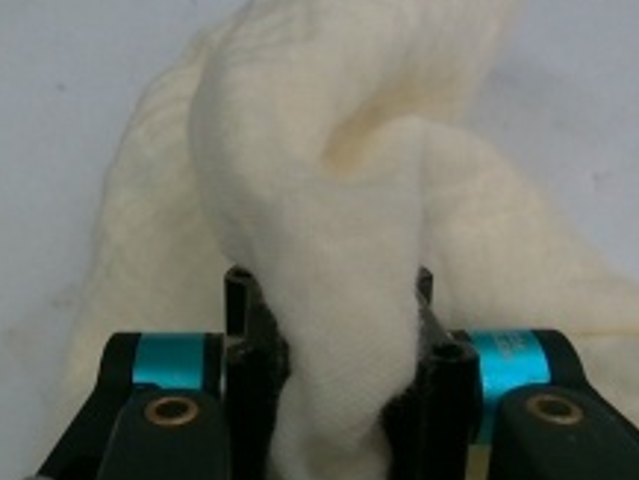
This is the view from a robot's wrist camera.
**Question:** In this image, is the spot at pixel (63, 57) over 35 centimetres away from the camera? True or false?
**Answer:** false

**Question:** Is it the spot at pixel (552, 334) or the spot at pixel (602, 30) that's farther from the camera?
**Answer:** the spot at pixel (602, 30)

**Question:** Let me know the depth of the spot at pixel (540, 51).
**Answer:** about 19.7 centimetres

